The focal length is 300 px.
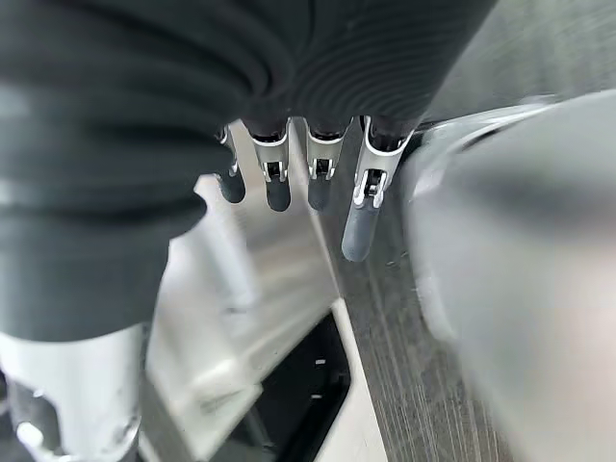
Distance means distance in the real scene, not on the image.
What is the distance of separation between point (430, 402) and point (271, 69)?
962mm

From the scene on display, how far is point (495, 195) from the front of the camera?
0.19 meters

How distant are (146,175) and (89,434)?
0.05 metres

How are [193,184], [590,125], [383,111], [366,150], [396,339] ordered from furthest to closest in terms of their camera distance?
[396,339], [590,125], [366,150], [383,111], [193,184]

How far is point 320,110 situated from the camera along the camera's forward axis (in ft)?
0.27

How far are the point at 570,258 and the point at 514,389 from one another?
0.245 ft

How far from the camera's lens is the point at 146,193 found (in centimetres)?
5.6

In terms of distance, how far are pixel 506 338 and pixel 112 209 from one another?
0.20 meters

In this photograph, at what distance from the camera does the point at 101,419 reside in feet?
0.20

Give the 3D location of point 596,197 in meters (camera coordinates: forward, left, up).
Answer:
(0.155, -0.154, 0.024)

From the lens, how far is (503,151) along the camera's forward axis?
0.636ft

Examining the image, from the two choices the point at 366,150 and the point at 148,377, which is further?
the point at 148,377

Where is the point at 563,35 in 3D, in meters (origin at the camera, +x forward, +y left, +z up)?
(0.447, -0.401, 0.312)

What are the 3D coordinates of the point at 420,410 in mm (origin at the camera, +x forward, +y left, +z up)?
(851, -350, -457)

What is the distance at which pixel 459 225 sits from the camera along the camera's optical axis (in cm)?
20.0

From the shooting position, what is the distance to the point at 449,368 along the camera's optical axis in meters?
0.76

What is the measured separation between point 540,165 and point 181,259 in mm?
242

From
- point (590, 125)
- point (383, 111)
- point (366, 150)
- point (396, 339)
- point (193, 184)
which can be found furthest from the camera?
point (396, 339)

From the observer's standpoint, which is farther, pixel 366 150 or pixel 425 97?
pixel 366 150

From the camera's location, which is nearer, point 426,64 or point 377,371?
point 426,64

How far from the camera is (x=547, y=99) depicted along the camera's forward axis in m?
0.48

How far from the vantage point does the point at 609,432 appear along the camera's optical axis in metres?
0.13
